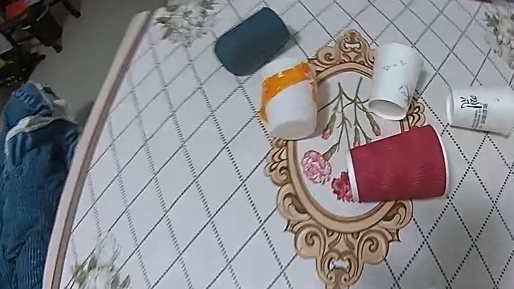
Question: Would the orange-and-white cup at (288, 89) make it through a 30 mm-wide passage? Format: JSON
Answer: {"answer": false}

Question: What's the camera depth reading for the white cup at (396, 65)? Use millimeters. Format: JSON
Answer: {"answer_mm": 387}

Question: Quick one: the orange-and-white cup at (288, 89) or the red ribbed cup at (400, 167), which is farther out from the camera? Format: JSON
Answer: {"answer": "orange-and-white cup"}

